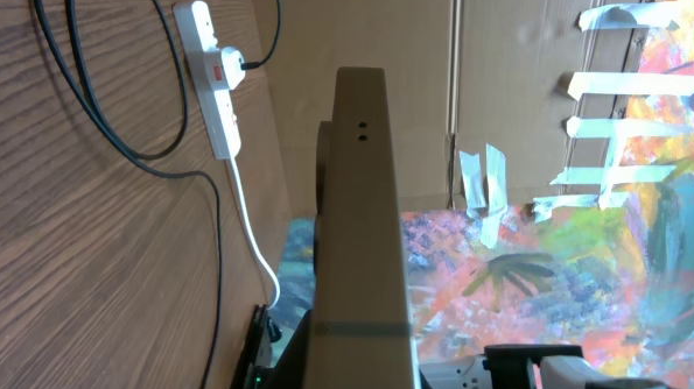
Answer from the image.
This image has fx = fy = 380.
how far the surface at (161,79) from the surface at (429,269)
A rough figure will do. 98 centimetres
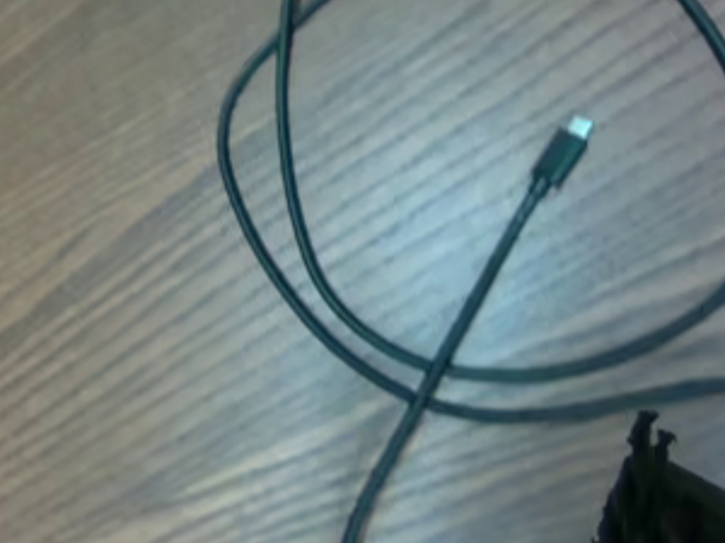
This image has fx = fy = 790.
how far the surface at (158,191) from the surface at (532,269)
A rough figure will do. 16 centimetres
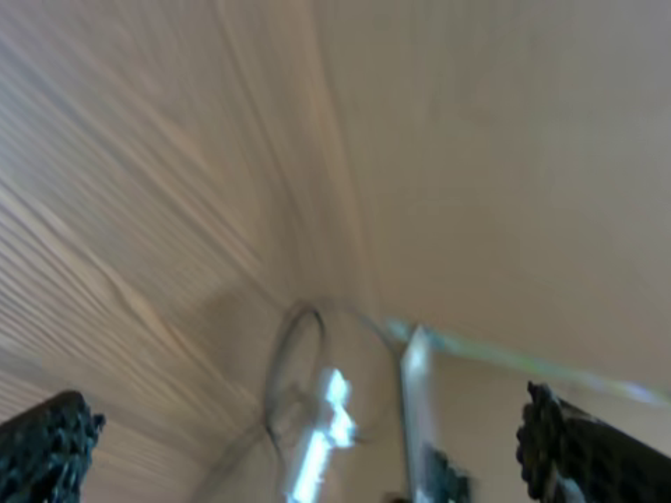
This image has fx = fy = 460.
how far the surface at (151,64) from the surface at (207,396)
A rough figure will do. 30 centimetres
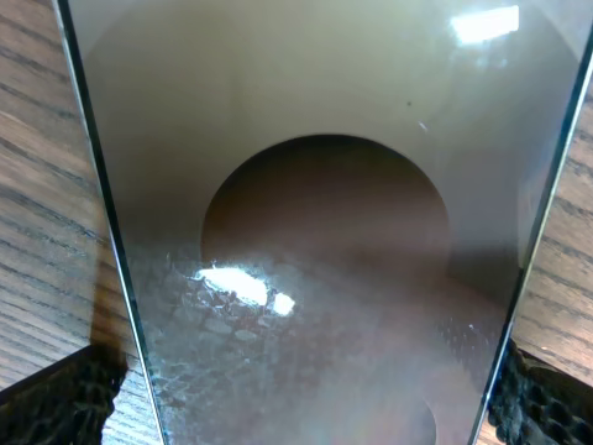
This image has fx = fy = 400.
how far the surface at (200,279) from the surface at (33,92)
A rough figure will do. 5 centimetres
